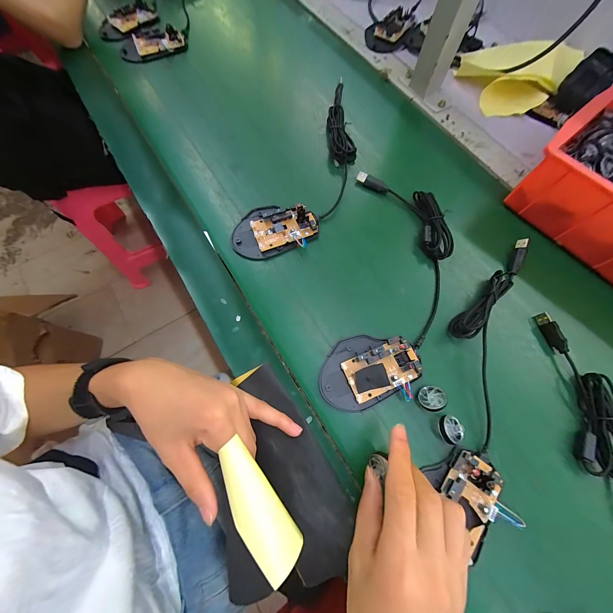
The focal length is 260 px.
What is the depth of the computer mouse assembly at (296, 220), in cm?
37.0
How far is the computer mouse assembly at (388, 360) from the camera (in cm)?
31.2
